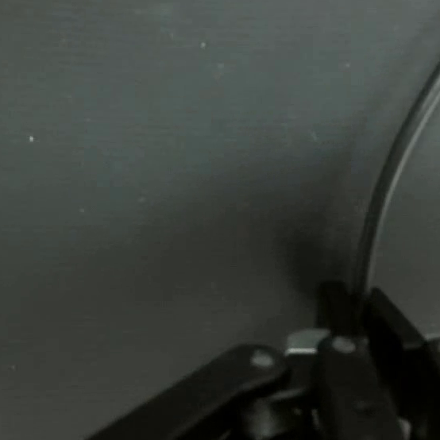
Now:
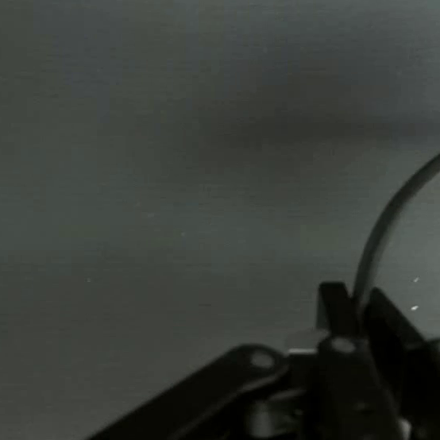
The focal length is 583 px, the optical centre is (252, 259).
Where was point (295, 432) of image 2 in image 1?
on the gripper
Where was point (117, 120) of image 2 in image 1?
out of view
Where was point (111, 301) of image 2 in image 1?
out of view
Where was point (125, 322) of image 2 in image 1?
out of view
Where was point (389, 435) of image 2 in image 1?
on the gripper
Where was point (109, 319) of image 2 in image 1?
out of view
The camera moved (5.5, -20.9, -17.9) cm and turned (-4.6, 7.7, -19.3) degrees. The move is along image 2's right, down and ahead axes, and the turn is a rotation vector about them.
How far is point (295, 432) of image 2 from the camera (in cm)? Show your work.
Same point in image 1: it moves with the camera, so can't triangulate
Depth: about 12.4 cm
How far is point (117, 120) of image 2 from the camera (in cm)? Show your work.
Same point in image 1: out of view, so can't triangulate
Depth: about 23.6 cm
